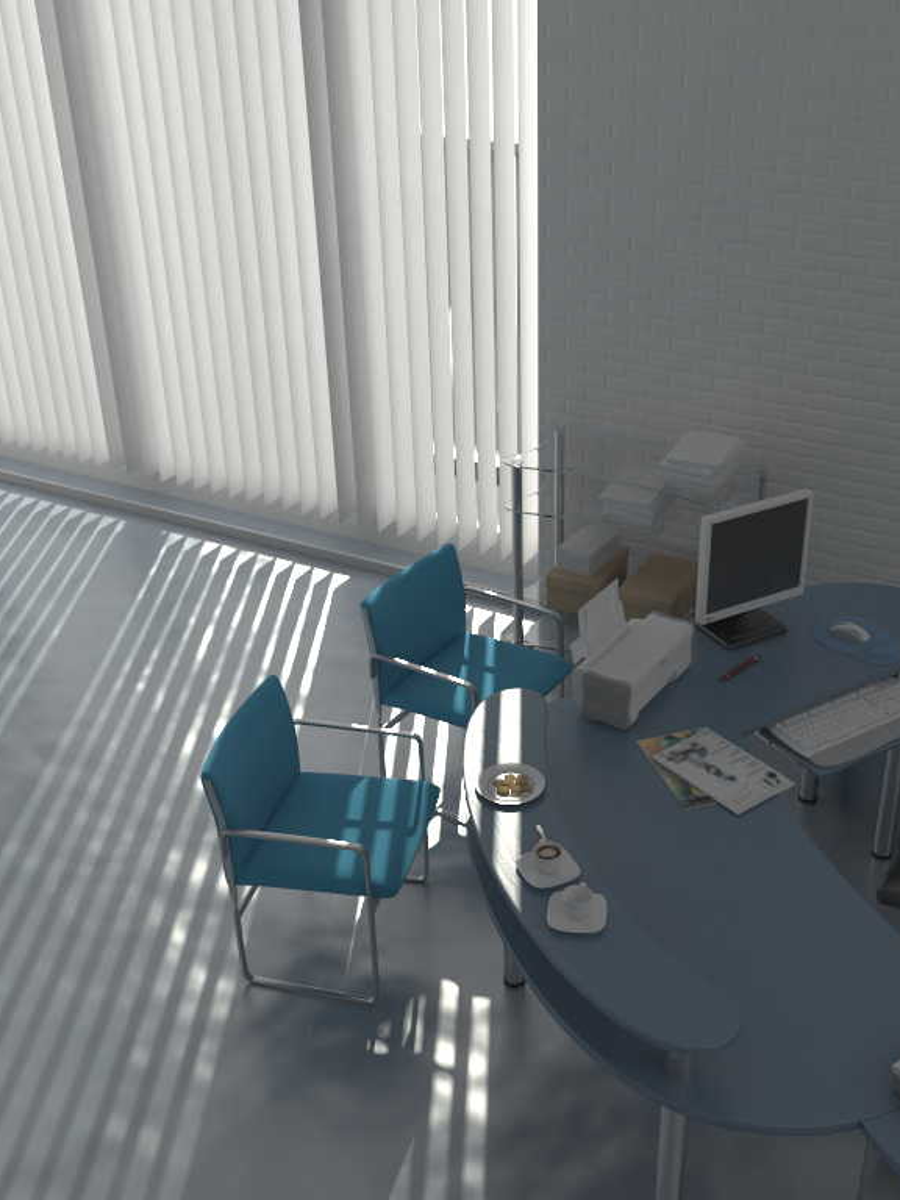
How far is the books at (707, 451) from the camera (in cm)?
476.6
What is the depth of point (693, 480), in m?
4.801
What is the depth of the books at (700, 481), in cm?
480.2
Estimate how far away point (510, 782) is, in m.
3.155
